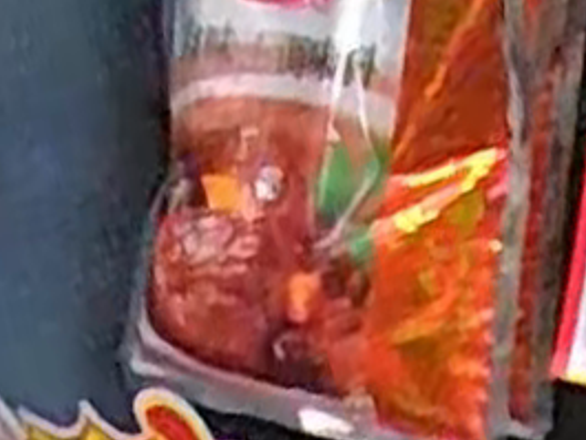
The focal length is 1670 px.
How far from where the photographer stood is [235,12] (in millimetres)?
519

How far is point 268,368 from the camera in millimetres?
526

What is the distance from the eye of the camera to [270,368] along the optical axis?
0.525m

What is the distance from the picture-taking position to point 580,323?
482 millimetres

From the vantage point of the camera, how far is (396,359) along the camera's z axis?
50.7cm

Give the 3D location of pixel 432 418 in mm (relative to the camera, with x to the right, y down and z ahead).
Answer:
(43, 62, 517)

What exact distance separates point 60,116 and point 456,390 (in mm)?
220

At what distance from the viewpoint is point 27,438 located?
517 millimetres

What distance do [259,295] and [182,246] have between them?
0.032 metres

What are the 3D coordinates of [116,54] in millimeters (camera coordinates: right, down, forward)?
(-65, -61, 618)

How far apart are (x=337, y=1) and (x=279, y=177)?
0.056 metres

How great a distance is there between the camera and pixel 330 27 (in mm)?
498

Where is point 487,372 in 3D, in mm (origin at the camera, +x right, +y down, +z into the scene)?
(58, 45, 494)

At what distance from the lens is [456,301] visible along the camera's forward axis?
0.494 m

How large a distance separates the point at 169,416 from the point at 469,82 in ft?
0.419

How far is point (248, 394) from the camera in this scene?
21.19 inches

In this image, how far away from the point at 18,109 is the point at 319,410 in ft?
0.604
